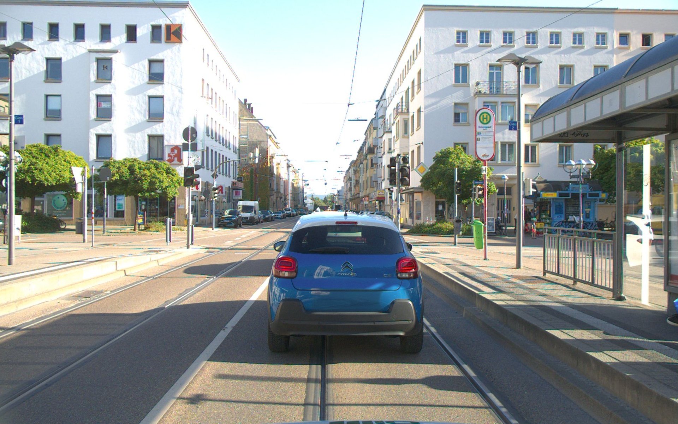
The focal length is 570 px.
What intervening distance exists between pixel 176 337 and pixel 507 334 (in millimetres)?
3952

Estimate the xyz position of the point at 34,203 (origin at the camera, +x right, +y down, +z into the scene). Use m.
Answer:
(-25.82, -0.42, 47.44)

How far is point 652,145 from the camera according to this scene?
25.4 ft

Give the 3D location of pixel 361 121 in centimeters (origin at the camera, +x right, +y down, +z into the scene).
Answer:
(142, -711, 4856)

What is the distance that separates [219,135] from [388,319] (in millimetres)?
59897

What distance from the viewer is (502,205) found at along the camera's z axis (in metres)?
49.1

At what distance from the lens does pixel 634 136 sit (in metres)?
8.24

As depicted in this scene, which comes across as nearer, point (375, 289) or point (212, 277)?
point (375, 289)

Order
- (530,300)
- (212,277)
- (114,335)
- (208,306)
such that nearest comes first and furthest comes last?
1. (114,335)
2. (530,300)
3. (208,306)
4. (212,277)

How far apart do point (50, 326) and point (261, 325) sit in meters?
2.84

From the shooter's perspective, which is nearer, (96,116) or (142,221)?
(142,221)

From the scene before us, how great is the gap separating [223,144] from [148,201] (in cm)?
1760

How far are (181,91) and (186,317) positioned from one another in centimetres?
4265

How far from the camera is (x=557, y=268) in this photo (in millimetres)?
10923

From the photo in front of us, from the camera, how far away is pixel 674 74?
16.5 ft

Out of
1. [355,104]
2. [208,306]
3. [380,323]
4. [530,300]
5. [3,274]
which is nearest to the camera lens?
[380,323]

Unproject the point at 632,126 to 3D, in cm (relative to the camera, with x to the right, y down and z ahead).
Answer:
(357, -97, 707)

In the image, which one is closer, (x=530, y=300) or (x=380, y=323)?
(x=380, y=323)

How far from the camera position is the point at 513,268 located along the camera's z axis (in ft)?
41.8

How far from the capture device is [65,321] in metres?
7.97

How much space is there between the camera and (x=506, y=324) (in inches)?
280

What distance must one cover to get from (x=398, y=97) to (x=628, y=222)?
59016 millimetres

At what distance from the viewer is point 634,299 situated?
8.26m
